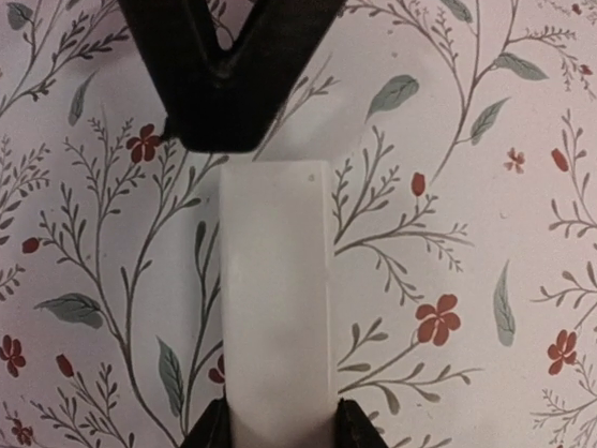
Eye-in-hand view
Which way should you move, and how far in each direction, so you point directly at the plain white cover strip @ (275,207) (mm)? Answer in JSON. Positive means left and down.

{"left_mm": 2, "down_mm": -53}

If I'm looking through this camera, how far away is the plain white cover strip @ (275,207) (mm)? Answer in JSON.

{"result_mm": 90}

